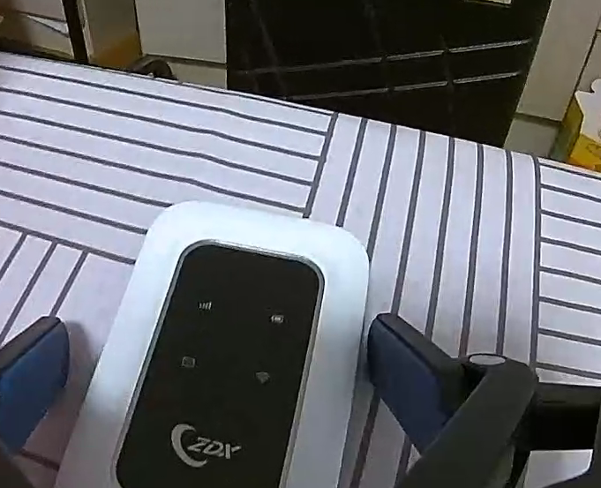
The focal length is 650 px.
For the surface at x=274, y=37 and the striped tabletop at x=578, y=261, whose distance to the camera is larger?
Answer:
the surface at x=274, y=37
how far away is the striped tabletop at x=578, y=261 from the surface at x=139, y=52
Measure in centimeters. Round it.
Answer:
about 101 cm
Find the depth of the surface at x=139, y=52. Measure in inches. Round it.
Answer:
about 42 in
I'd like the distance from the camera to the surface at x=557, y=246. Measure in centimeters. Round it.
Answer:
about 19 cm
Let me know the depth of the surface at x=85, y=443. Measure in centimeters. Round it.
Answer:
about 14 cm
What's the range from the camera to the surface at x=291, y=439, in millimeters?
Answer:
about 142 mm
